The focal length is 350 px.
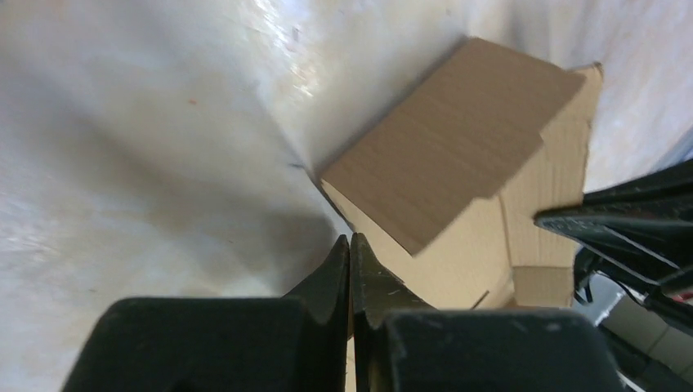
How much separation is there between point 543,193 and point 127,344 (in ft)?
0.803

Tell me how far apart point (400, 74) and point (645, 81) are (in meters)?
0.278

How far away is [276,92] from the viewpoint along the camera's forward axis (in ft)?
0.362

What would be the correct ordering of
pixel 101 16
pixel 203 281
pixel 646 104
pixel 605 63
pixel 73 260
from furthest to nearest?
pixel 646 104 → pixel 605 63 → pixel 203 281 → pixel 73 260 → pixel 101 16

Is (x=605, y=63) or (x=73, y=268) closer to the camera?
(x=73, y=268)

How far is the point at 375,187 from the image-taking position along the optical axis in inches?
4.88

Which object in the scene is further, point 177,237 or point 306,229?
point 306,229

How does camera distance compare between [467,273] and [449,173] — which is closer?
[449,173]

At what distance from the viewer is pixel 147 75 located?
8.8cm

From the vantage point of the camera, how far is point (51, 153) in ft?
0.277

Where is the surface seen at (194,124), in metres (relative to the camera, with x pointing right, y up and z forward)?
(-0.045, 0.020, 0.101)

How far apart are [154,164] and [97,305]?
5.0 cm

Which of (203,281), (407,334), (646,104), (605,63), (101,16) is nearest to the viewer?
(407,334)

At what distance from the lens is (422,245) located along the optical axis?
108 mm

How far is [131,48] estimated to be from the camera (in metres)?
0.084

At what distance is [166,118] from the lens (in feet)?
0.313

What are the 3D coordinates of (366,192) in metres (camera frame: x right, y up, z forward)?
(0.005, 0.001, 0.124)

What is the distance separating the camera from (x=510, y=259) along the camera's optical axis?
11.04 inches

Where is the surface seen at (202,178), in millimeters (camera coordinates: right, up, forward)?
(-47, 5, 110)

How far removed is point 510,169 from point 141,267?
0.122 metres

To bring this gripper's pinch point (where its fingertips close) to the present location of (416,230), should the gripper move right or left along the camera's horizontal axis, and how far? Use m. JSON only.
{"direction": "right", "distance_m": 0.020}

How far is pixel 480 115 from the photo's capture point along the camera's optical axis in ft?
0.410

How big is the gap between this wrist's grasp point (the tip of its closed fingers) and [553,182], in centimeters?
14.7

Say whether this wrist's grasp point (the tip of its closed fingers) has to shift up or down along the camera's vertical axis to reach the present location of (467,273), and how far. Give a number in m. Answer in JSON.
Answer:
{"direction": "down", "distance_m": 0.033}

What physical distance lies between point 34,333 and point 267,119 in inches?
3.66

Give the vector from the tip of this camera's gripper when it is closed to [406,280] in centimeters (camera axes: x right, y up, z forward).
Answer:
(3.0, -2.7, 4.6)

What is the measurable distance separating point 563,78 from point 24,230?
16.9 centimetres
